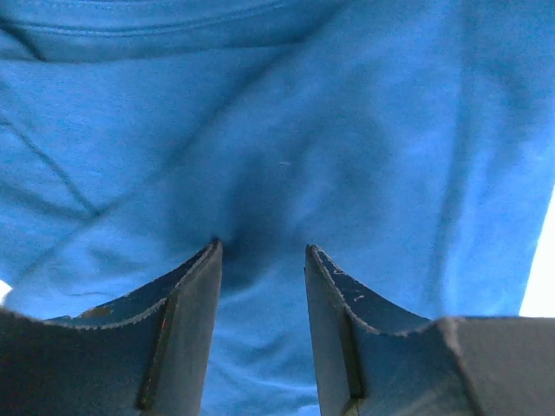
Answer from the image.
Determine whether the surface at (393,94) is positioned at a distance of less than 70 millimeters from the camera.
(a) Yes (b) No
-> b
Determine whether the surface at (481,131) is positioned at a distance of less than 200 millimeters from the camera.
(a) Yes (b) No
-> a
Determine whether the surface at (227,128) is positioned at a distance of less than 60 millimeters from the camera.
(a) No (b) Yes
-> a
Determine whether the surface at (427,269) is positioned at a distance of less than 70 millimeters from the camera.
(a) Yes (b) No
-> b
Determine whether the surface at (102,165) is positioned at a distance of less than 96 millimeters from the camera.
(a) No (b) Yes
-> a
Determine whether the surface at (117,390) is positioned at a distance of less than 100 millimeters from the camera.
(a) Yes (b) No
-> a
